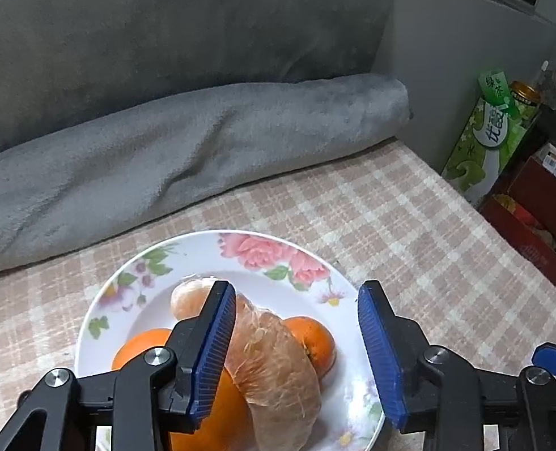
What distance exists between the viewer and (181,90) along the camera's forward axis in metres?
0.267

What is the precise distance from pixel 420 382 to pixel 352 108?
0.302 meters

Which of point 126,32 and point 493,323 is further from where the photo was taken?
point 493,323

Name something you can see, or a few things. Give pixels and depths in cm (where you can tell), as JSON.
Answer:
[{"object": "floral plate", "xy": [246, 253], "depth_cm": 23.2}, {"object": "rolled grey blanket", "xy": [133, 163], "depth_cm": 24.8}, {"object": "film-wrapped pomelo segment", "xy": [276, 379]}]

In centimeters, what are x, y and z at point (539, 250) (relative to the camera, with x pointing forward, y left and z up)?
(56.4, -52.8, -6.3)

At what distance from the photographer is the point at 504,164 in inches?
22.43

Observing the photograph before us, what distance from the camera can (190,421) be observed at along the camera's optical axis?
6.9 cm

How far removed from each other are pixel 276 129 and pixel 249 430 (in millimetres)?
232

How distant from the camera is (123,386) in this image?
0.224 ft

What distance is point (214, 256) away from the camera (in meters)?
0.228

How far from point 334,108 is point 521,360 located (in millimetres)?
287

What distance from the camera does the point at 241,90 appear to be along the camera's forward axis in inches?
10.97

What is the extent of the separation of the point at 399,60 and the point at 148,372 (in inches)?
17.16

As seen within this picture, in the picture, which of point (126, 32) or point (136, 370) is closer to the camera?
point (136, 370)

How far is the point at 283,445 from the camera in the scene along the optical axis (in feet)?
0.498

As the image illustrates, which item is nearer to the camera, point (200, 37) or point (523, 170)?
point (200, 37)

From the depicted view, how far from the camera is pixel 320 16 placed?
27.7cm

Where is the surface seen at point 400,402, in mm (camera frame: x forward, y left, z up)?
(67, -27, -40)
